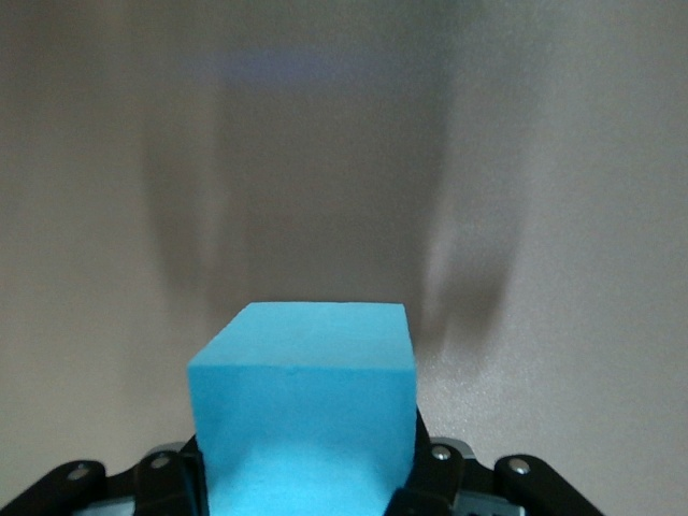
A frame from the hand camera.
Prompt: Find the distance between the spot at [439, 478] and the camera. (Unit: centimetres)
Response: 10 cm or so.

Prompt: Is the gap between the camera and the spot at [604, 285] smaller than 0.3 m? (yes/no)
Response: yes

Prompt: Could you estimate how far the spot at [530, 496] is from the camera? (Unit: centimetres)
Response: Estimated at 9 cm.

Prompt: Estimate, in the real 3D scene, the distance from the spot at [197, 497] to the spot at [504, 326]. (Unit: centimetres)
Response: roughly 12 cm

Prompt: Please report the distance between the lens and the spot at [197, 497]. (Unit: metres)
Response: The spot at [197, 497] sits about 0.09 m away.

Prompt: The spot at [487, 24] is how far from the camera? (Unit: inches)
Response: 6 in, roughly.

